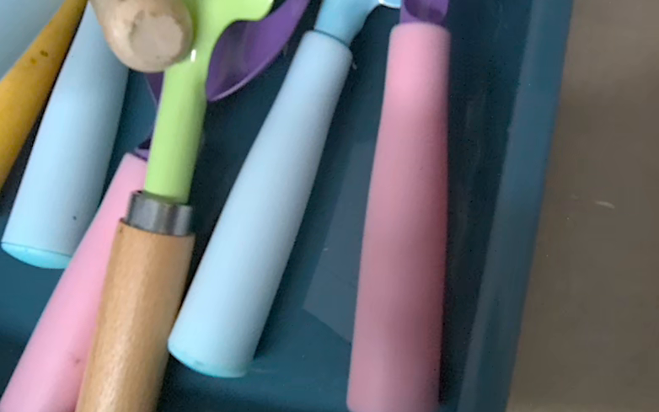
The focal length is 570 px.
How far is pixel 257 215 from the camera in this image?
17.3cm

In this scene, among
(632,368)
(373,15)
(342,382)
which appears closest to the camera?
(632,368)

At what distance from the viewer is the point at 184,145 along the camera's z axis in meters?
0.18

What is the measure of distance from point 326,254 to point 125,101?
0.336 ft

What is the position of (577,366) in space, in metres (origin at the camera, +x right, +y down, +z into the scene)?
(0.074, 0.044, 0.160)

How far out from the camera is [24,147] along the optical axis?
243 mm

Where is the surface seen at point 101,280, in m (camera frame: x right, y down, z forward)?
(-0.072, 0.022, 0.192)

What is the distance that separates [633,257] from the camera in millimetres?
162

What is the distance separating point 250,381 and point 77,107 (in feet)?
0.37

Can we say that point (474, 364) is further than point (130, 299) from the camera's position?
No

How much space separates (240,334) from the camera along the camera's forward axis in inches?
6.68

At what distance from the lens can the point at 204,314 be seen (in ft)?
0.56

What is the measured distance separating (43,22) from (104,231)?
2.44 inches

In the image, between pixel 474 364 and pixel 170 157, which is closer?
pixel 474 364

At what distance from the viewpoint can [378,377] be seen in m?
0.15

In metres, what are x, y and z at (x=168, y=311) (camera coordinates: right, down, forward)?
(-0.047, 0.030, 0.178)

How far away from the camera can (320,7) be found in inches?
7.59

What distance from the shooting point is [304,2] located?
0.629 feet

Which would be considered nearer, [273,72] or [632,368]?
[632,368]

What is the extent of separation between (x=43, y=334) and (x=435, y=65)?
0.482ft

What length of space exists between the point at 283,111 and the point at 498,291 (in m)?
0.10

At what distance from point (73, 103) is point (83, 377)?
0.300 ft

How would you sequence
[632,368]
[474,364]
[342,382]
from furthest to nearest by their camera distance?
[342,382] → [632,368] → [474,364]
